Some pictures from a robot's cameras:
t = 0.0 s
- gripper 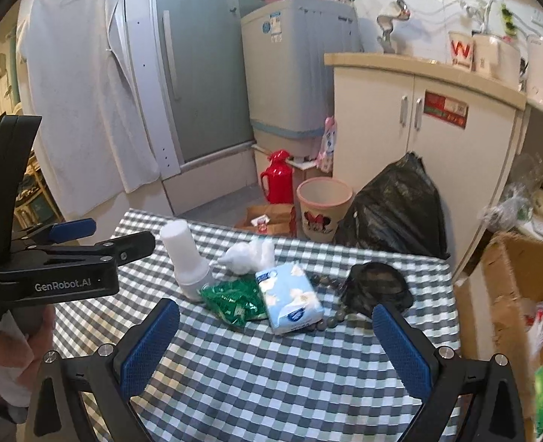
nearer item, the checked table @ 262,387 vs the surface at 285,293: the checked table @ 262,387
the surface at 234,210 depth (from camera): 132.9cm
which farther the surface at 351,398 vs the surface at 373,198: the surface at 373,198
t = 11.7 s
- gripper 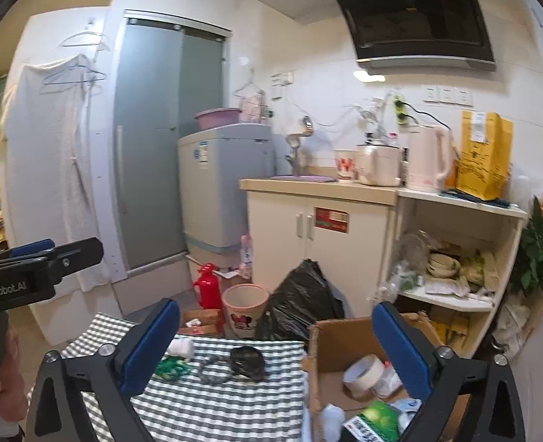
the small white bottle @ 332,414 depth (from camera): 27.1cm
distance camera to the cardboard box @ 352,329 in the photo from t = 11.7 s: 37.3cm
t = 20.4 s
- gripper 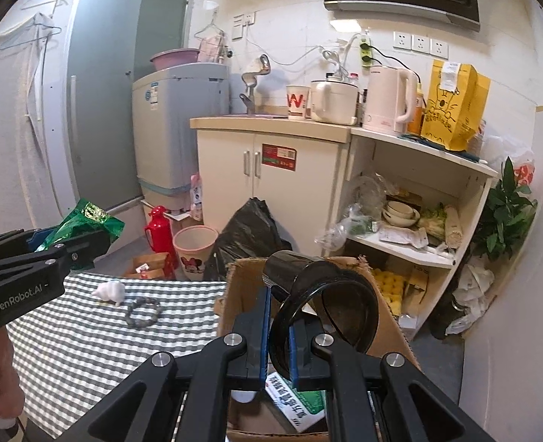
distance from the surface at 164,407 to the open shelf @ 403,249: 81.7cm
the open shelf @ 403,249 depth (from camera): 70.3cm
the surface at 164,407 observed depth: 4.3cm
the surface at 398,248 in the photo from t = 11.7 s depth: 78.6cm
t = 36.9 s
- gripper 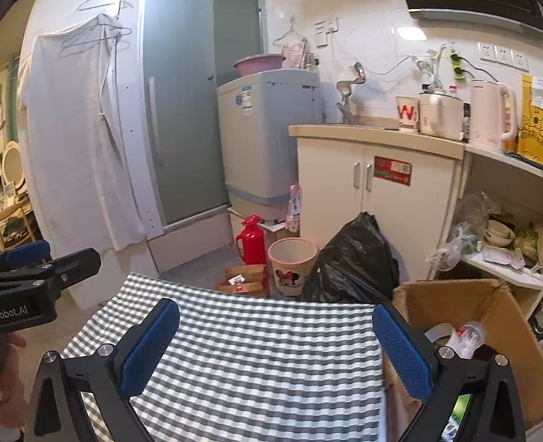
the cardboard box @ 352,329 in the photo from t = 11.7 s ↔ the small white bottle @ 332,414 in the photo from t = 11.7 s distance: 16.2cm
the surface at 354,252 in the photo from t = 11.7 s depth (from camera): 81.9cm
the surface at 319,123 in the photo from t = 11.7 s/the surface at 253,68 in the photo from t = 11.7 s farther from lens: the surface at 253,68 in the photo from t = 11.7 s
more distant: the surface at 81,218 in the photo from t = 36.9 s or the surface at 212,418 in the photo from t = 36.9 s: the surface at 81,218 in the photo from t = 36.9 s
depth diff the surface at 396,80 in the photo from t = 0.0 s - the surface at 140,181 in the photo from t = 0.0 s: -48.0cm
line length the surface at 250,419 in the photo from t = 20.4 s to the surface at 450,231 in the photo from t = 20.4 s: 80.2cm
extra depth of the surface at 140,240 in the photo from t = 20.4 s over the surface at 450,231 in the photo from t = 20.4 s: 84.6cm
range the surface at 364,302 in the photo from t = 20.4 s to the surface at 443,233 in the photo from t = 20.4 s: 83.7cm
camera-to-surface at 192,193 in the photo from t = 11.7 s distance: 130.4cm
